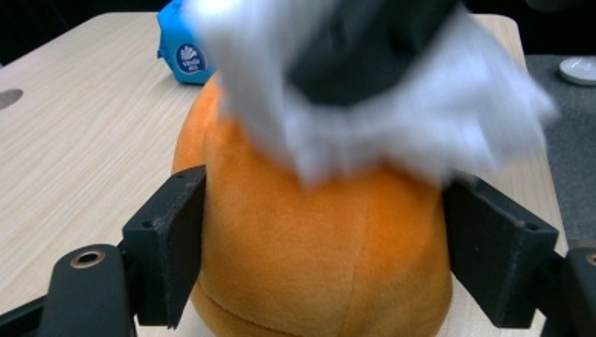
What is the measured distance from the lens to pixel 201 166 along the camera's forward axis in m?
0.087

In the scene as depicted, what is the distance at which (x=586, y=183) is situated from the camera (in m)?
0.985

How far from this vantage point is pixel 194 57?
0.960 ft

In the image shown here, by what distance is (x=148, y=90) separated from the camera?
32.9 centimetres

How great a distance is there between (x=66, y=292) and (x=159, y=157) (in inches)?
8.50

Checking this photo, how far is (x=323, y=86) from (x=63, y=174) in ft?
0.891

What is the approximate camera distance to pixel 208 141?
0.279 feet

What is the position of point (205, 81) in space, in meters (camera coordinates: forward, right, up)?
(0.310, -0.088, 0.082)

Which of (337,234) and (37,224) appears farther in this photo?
(37,224)

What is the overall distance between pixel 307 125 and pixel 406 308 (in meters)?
0.048

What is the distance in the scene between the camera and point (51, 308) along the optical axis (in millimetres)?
49

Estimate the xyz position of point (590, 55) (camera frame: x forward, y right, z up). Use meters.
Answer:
(1.301, 1.140, 0.440)

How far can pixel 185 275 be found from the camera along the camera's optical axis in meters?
0.075

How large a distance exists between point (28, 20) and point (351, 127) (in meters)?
1.872

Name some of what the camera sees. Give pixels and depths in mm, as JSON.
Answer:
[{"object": "orange plush ball", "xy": [319, 240], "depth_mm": 70}]

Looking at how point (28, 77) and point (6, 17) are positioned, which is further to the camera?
point (6, 17)

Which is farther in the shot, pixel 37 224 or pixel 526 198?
pixel 37 224

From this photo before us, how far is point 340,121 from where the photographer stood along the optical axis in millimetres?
63
